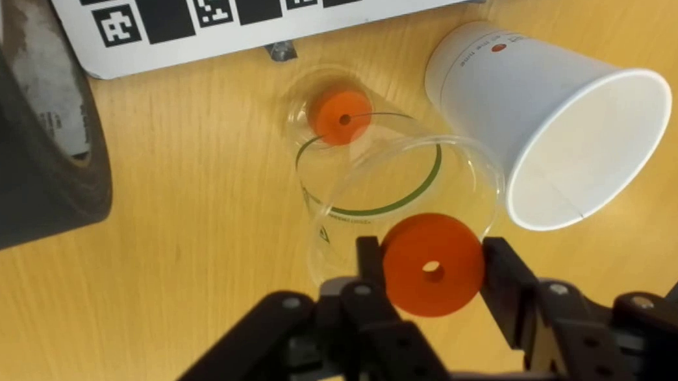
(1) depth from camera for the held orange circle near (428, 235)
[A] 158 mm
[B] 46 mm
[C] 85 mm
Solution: A
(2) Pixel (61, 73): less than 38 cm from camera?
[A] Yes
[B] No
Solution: A
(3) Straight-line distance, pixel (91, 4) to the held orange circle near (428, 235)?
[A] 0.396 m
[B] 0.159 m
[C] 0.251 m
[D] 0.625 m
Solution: B
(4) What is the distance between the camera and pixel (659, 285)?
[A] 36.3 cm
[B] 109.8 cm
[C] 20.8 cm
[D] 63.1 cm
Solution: D
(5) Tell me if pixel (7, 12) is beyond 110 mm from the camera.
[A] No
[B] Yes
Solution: B
